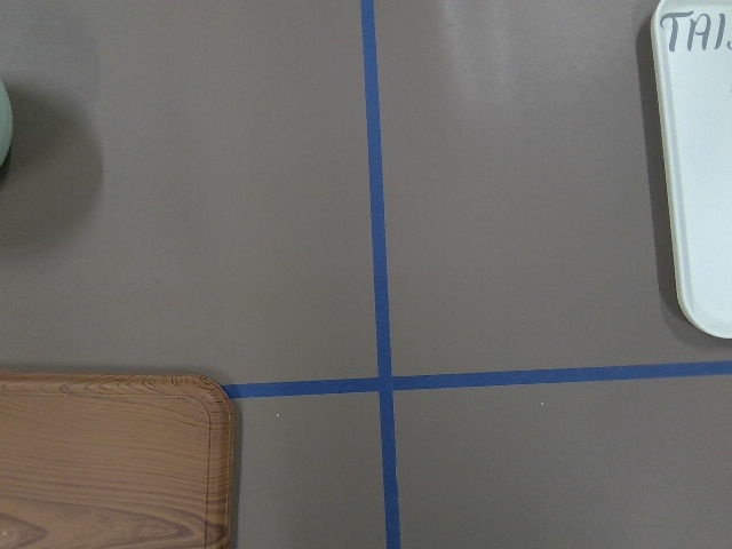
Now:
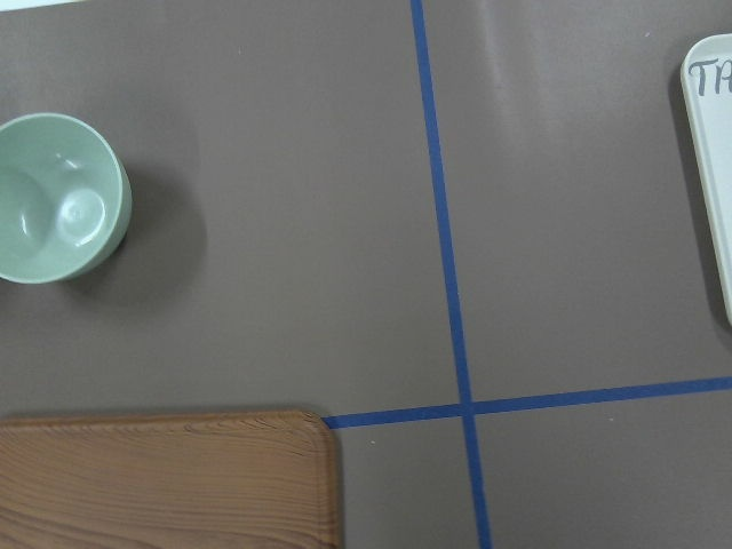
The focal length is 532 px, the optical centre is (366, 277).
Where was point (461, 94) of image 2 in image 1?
[406, 29]
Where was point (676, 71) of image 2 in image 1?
[646, 21]
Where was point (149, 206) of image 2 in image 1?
[37, 133]
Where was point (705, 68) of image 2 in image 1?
[678, 20]
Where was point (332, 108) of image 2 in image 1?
[257, 34]
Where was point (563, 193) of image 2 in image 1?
[510, 150]
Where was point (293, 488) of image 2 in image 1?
[181, 463]
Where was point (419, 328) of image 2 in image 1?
[338, 291]
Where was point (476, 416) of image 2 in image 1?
[395, 392]
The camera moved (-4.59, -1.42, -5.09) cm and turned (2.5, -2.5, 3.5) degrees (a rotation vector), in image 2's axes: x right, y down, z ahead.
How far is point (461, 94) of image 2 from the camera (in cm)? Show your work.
Same point in image 1: (406, 29)
Lens distortion: small
With the camera's turn undone = (406, 29) rotated by (-2.5, 2.5, -3.5) degrees = (414, 53)
Shift in x = 414 − 461 = -47 px
Pixels from centre = 414 − 366 = 48 px
Depth = (focal length × move right − pixels from centre × move ahead) ÷ shift = (532 × (-4.59) − 48 × (-5.09)) ÷ (-47) = (-2441.88 − (-244.32)) ÷ (-47) = -2197.56 ÷ (-47) = 46.8 cm
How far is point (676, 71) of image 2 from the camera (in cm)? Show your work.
Same point in image 1: (646, 21)
Lens distortion: small
With the camera's turn undone = (646, 21) rotated by (-2.5, 2.5, -3.5) degrees = (654, 26)
Shift in y = 26 − 71 = -45 px
Pixels from centre = 26 − 277 = -251 px
Depth = (focal length × move down − pixels from centre × move ahead) ÷ shift = (532 × (-1.42) − (-251) × (-5.09)) ÷ (-45) = (-755.44 − 1277.59) ÷ (-45) = -2033.03 ÷ (-45) = 45.2 cm
